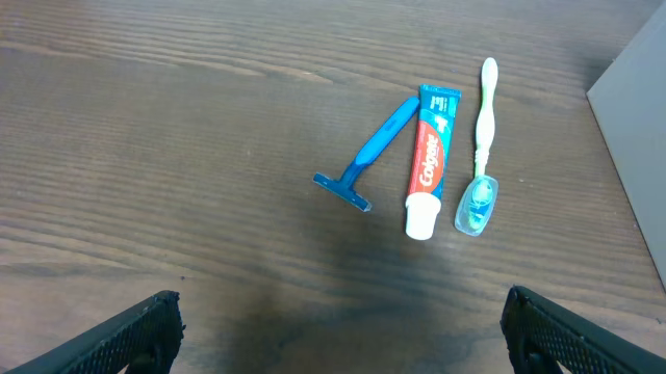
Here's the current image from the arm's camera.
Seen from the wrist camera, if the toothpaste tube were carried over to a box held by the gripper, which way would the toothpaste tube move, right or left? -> Left.
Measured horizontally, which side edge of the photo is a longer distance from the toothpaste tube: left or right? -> Left.
